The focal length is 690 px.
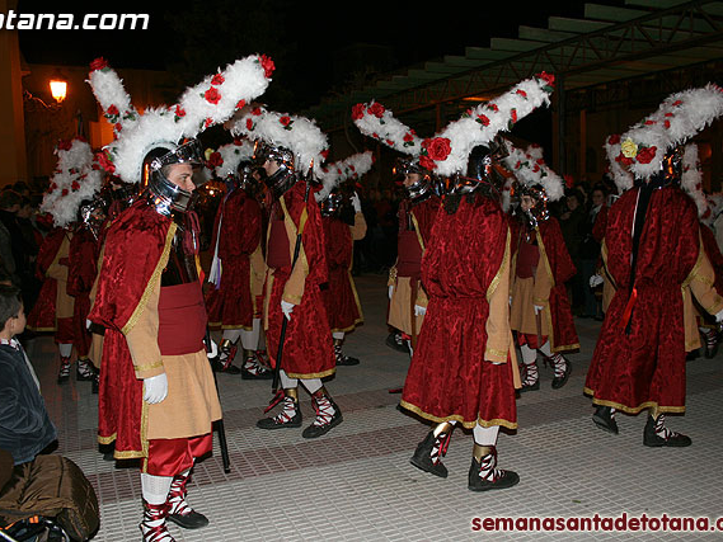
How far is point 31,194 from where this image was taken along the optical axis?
1108 cm

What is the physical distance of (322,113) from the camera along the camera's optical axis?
68.3ft

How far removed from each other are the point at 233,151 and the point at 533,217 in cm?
351

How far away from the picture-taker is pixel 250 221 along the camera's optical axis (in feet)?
22.3

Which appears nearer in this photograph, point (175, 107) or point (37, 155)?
point (175, 107)

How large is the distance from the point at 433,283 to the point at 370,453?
4.61 feet

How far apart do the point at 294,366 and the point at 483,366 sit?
5.37 ft

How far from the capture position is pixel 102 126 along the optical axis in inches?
1073

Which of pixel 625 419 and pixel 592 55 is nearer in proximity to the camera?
pixel 625 419

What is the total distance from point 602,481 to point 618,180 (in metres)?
3.38

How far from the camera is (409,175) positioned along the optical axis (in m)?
6.09

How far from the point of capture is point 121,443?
340cm

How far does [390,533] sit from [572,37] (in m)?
9.49

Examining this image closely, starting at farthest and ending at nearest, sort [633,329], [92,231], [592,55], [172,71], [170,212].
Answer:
[172,71] > [592,55] > [92,231] > [633,329] > [170,212]

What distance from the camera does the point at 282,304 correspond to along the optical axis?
502 centimetres

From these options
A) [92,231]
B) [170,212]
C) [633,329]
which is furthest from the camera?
[92,231]

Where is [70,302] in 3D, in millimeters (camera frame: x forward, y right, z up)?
(6876, -2908, -318)

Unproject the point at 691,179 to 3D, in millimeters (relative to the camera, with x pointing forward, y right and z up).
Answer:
(7151, 3459, 958)

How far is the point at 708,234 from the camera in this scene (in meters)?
7.39

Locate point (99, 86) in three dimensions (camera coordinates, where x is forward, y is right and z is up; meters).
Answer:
(4.65, -1.77, 1.24)

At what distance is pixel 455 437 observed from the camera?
5.09 metres

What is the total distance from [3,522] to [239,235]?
412 centimetres
